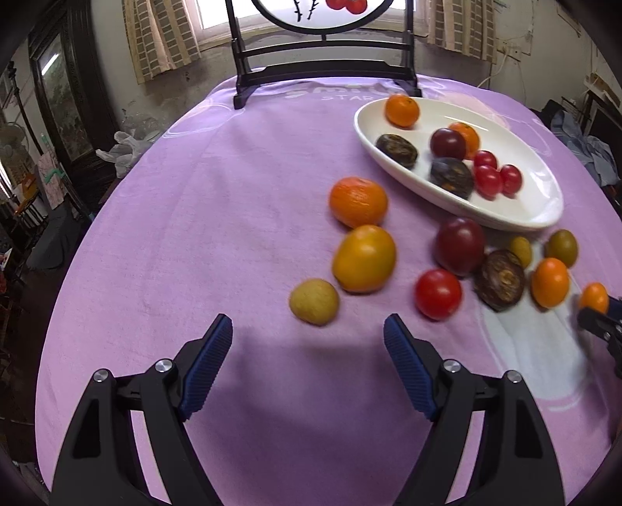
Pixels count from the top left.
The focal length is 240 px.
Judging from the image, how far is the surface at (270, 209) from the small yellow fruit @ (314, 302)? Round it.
About 0.10 meters
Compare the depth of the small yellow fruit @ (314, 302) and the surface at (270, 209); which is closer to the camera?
The small yellow fruit @ (314, 302)
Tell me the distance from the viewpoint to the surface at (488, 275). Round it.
About 0.12 meters
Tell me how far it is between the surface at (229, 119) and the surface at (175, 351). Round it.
About 0.34 meters
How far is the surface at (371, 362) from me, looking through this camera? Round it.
About 0.12 meters
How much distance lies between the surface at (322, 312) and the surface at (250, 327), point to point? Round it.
About 0.05 meters
